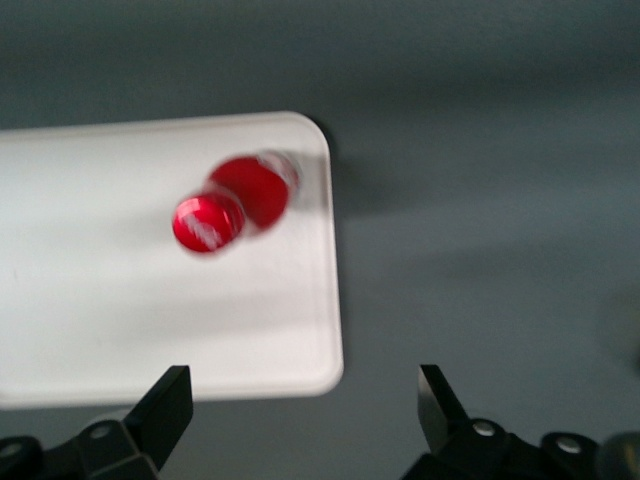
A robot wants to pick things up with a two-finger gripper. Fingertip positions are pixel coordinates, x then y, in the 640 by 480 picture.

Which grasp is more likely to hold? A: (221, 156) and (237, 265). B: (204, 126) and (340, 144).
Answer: A

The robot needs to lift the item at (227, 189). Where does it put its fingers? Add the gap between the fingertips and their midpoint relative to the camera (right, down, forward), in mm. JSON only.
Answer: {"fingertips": [[203, 163], [263, 242]], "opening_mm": 55, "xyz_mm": [-51, -21, 218]}

